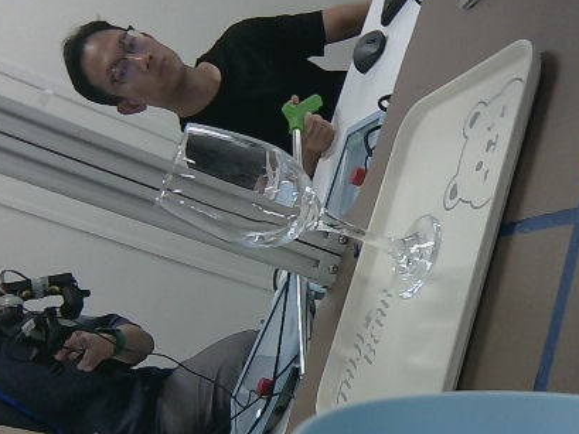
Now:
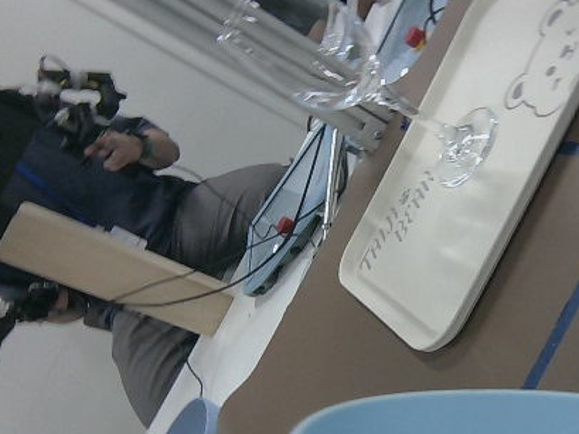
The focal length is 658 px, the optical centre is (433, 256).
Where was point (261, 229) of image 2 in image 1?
[242, 398]
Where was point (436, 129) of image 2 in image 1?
[385, 245]
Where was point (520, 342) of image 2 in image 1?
hidden
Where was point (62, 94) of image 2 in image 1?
[26, 303]
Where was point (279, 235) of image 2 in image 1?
[260, 398]
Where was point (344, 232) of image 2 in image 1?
[317, 371]
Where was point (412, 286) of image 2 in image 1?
hidden
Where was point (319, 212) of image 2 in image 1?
[295, 364]
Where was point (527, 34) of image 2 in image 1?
[452, 142]
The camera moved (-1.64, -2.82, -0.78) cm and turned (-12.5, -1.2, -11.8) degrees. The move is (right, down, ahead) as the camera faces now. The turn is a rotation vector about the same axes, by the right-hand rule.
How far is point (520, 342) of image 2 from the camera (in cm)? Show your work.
In image 1: hidden, so can't triangulate
Estimated depth ~ 37.7 cm
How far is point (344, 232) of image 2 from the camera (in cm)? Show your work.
In image 1: (317, 371)
Lens distortion: small
Corrected for the turn = (317, 371) rotated by (12.5, 1.2, 11.8) degrees = (326, 203)
Parallax in y = 203 - 232 = -29 px
Pixels from centre = 203 - 256 = -53 px
Depth = (focal length * move down - pixels from centre * move ahead) / parallax = (658 * (-2.82) - (-53) * (-0.78)) / (-29) = (-1855.56 - 41.34) / (-29) = -1896.9 / (-29) = 65.4 cm
